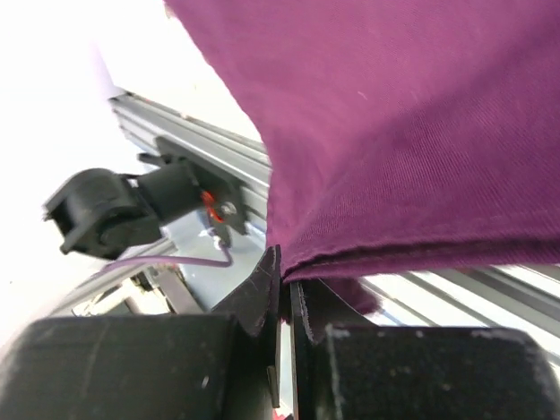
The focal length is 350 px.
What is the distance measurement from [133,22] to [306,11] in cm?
27.5

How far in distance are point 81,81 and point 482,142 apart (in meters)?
0.616

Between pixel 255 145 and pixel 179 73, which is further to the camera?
pixel 179 73

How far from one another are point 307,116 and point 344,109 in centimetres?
3.3

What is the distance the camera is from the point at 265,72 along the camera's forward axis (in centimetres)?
23.7

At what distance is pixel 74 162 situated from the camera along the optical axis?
23.99 inches

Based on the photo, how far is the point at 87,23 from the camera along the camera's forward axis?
0.544 meters

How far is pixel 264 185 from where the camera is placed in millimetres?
311

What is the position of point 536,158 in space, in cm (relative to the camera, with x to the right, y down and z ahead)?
(8.9, -1.8, 11.9)

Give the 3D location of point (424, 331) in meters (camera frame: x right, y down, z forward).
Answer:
(0.013, 0.011, 0.032)

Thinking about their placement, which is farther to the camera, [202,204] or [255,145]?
[202,204]

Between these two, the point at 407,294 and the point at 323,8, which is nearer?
the point at 323,8

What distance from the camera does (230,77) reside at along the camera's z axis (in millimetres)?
272

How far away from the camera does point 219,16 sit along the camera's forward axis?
24.8 centimetres

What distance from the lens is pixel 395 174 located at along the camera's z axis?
15.4 cm

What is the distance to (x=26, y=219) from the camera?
0.595 m

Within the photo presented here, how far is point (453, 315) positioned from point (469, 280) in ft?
0.099
